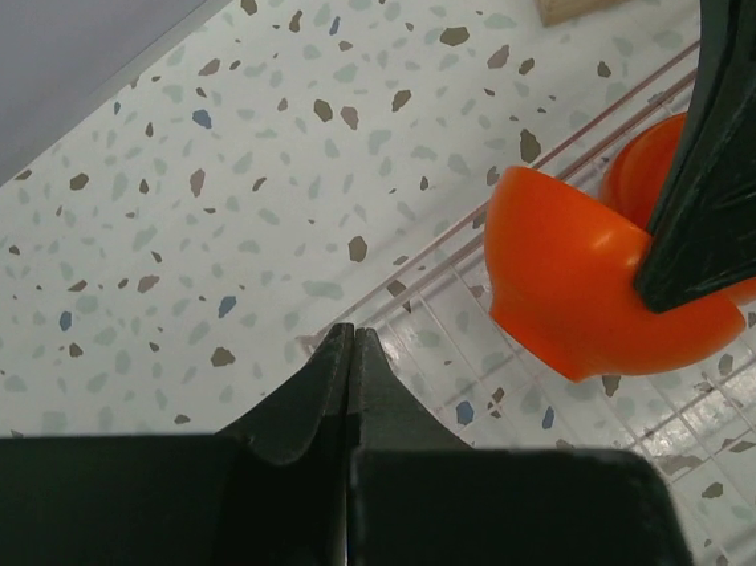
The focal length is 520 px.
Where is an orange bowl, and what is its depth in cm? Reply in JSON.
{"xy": [563, 255], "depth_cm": 17.2}
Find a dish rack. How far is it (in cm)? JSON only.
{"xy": [715, 423], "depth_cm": 31.2}
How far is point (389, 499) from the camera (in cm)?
3.1
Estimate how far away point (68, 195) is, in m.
0.44
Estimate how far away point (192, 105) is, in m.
0.42
